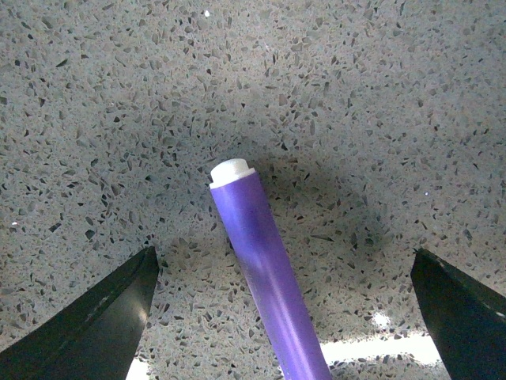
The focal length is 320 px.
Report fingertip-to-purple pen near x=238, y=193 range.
26 mm.
